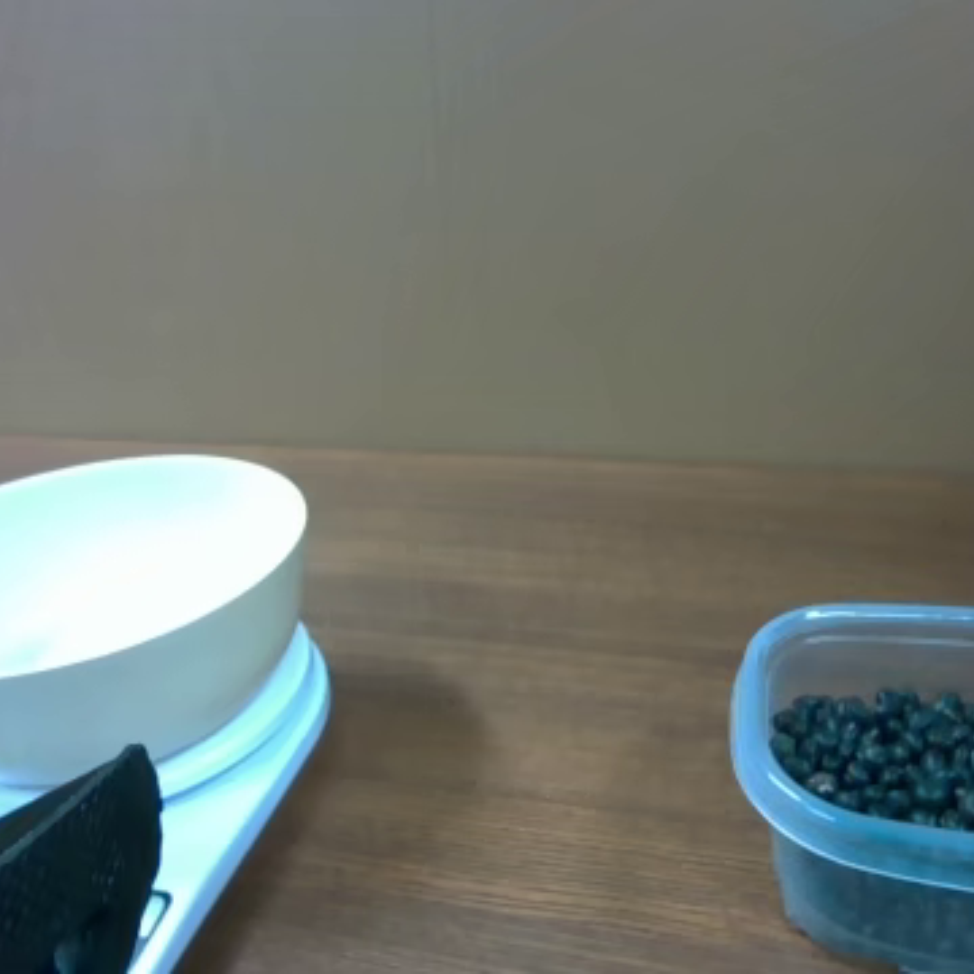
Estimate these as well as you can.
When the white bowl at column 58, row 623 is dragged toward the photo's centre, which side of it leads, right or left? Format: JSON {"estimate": "right"}
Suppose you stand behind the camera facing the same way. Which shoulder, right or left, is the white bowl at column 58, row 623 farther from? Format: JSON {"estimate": "right"}
